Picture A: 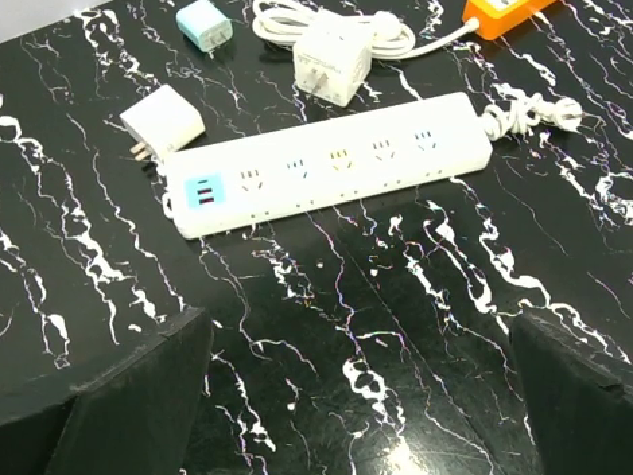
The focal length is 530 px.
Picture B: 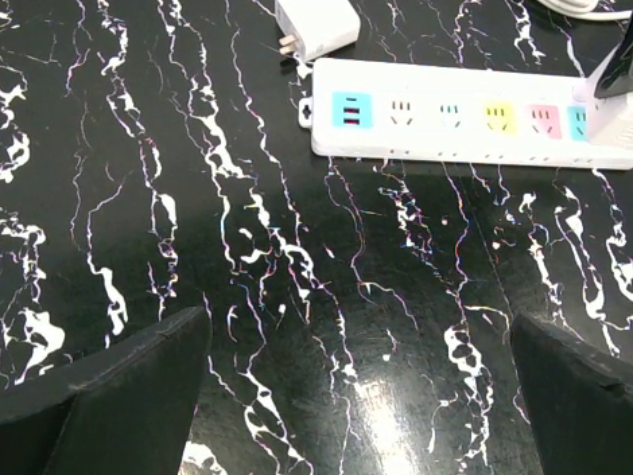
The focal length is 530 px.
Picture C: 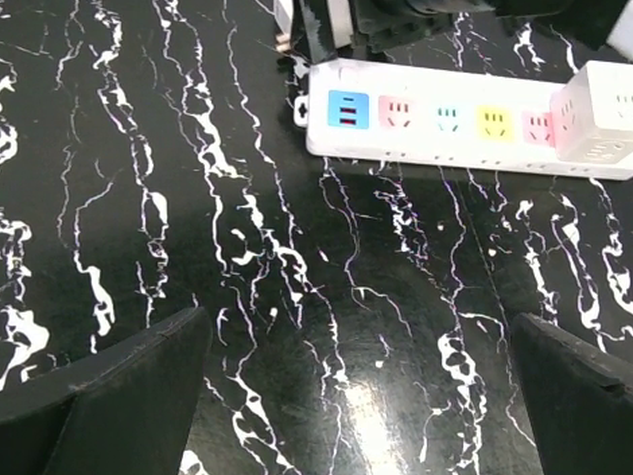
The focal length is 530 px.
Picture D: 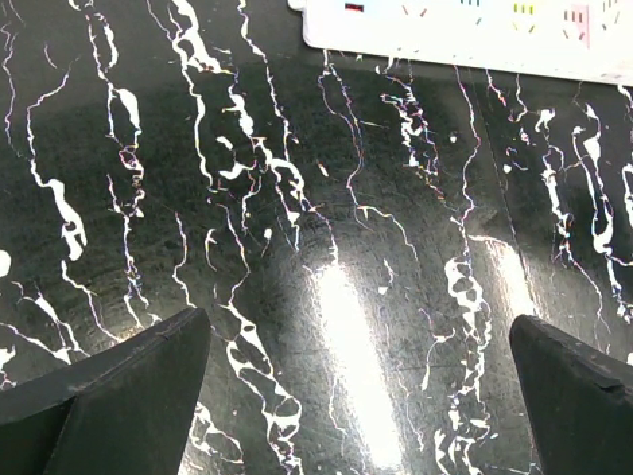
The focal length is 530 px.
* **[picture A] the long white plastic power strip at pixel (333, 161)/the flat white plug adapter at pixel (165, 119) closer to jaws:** The long white plastic power strip
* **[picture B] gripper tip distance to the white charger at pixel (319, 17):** 0.378 metres
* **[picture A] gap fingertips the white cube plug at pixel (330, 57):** 0.413 metres
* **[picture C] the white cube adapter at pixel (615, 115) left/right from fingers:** Right 0.189 metres
